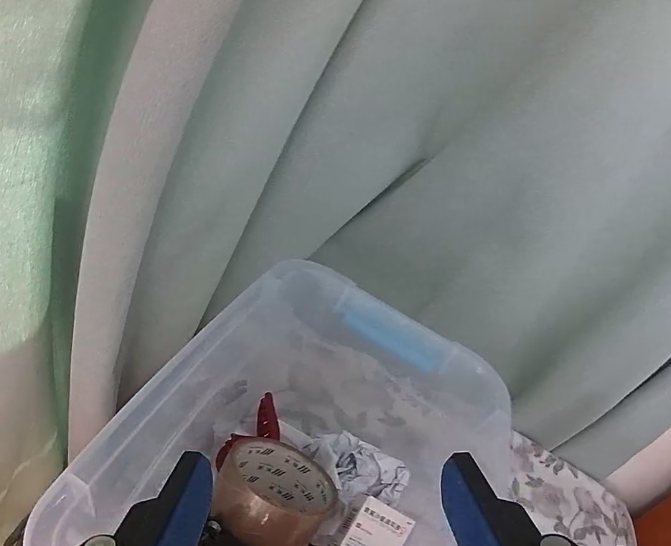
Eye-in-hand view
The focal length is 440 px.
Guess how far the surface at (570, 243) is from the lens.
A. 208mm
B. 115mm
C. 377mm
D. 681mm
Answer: C
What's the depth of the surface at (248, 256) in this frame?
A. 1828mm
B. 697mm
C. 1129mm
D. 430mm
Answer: D
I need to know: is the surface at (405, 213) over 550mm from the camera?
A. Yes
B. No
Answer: B
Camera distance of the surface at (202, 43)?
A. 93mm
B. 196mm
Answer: B
